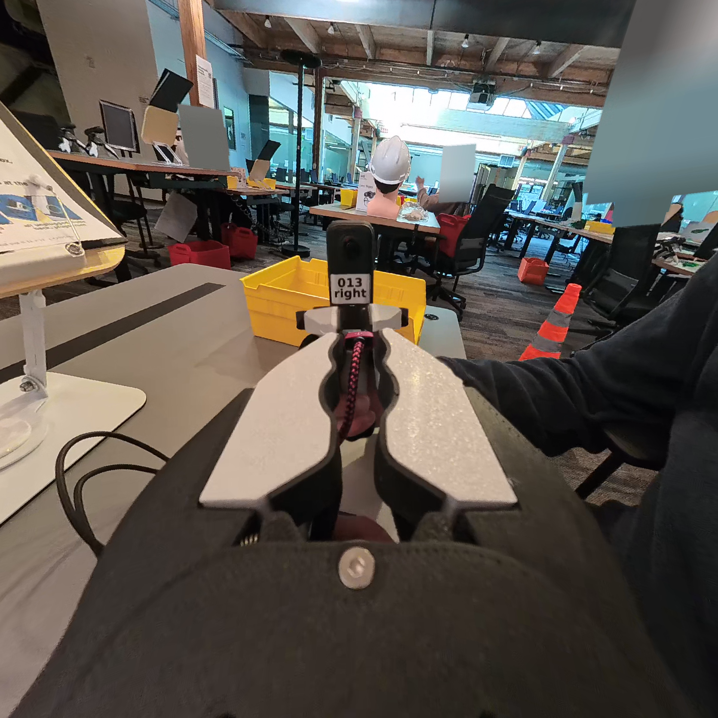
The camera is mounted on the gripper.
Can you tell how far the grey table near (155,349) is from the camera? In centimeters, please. 46.3 cm
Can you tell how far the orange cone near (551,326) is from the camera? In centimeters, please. 127.1 cm
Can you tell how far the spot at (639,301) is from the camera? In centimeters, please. 214.1 cm
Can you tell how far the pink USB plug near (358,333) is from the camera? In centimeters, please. 14.5 cm
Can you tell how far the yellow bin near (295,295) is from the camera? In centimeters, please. 46.0 cm
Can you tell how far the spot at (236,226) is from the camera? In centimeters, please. 333.8 cm
